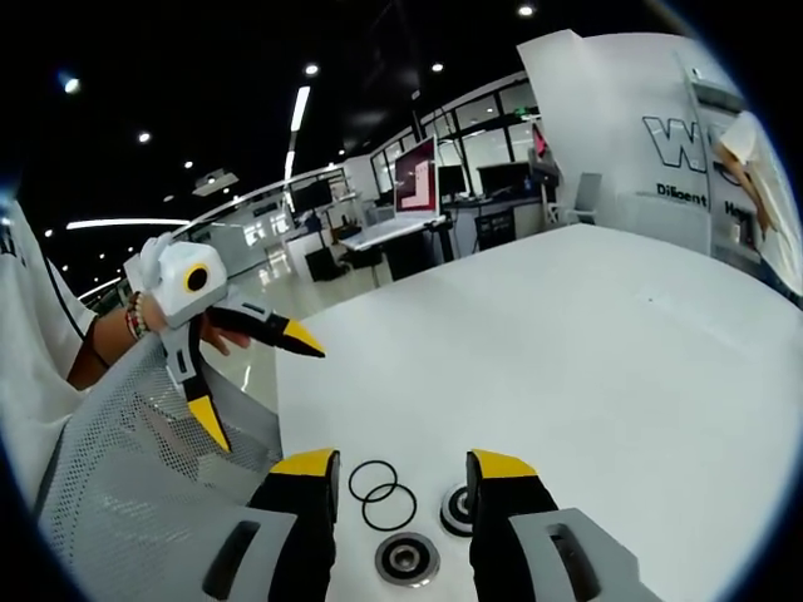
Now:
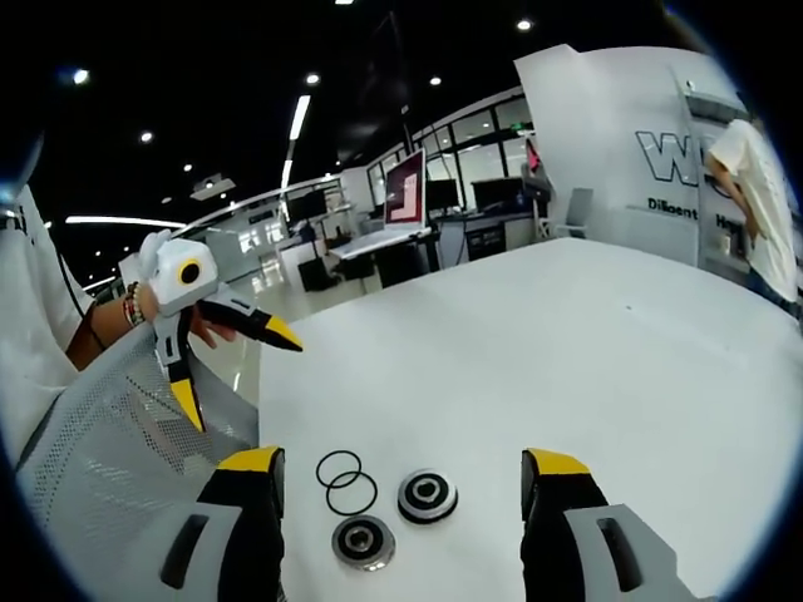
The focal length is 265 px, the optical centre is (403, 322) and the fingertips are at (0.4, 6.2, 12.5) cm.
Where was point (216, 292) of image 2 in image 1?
[226, 297]
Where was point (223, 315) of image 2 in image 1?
[236, 321]
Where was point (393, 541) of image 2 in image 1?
[438, 557]
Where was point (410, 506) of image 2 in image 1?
[455, 519]
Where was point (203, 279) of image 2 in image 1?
[212, 284]
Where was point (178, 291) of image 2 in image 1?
[185, 300]
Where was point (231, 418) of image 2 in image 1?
[251, 427]
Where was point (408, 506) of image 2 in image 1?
[452, 519]
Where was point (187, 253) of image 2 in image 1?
[193, 258]
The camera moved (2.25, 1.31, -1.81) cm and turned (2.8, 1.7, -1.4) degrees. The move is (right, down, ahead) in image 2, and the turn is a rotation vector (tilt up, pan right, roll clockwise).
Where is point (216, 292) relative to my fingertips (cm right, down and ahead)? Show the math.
In image 1: (226, 297)
Lens distortion: noticeable, but triangulation still works here
Without the rotation = (226, 297) rotated by (-2.8, -1.7, 1.4) degrees = (216, 305)
Disparity in y = 305 - 292 = 13 px
Pixels from centre = 305 - 322 = -17 px
Depth = (focal length · move down - pixels from centre · move ahead) / disparity = (265 · 1.31 - (-17) · (-1.81)) / 13 = (347.15 - 30.77) / 13 = 316.38 / 13 = 24.3 cm
Right of the camera ≈ -21.0 cm
Down from the camera ≈ -3.3 cm
Offset = (right, down, depth) - fingertips = (-21.0, -3.3, 24.3) - (0.4, 6.2, 12.5) = (-21.4, -9.5, 11.8) cm
Between the fingers? no
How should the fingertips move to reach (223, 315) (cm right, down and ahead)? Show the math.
In image 1: (236, 321)
Lens distortion: noticeable, but triangulation still works here
Without the rotation = (236, 321) rotated by (-2.8, -1.7, 1.4) degrees = (225, 330)
Disparity in y = 330 - 315 = 15 px
Pixels from centre = 330 - 322 = 8 px
Depth = (focal length · move down - pixels from centre · move ahead) / disparity = (265 · 1.31 - 8 · (-1.81)) / 15 = (347.15 - (-14.48)) / 15 = 361.63 / 15 = 24.1 cm
Right of the camera ≈ -19.6 cm
Down from the camera ≈ -0.7 cm
Offset = (right, down, depth) - fingertips = (-19.6, -0.7, 24.1) - (0.4, 6.2, 12.5) = (-20.0, -6.9, 11.6) cm
Between the fingers? no
